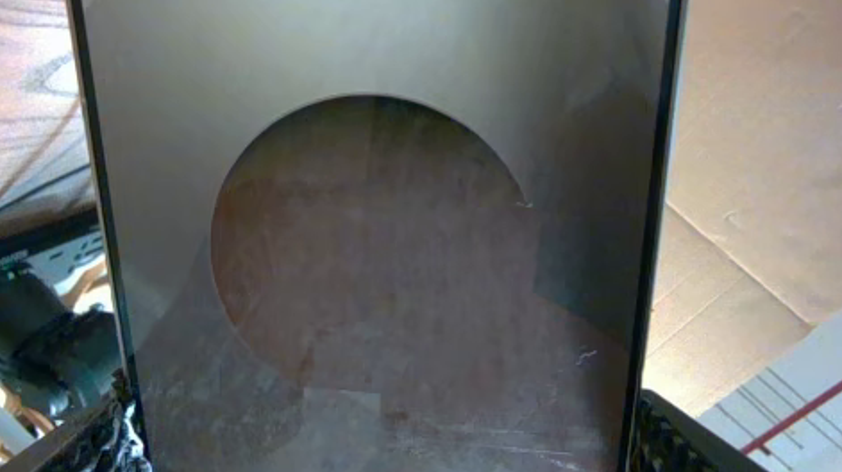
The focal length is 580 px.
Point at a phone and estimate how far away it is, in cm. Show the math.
Position in the image: (376, 61)
Edge pixels: (102, 214), (660, 214)
Span in the image = 660 − 102 = 558 px
Real span ≈ 8.1 cm
Distance = focal length × real span / span in the image = 580 × 8.1 / 558 = 8.4 cm
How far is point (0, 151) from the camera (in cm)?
41.9
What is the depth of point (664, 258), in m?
0.835
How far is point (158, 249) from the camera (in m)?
0.086
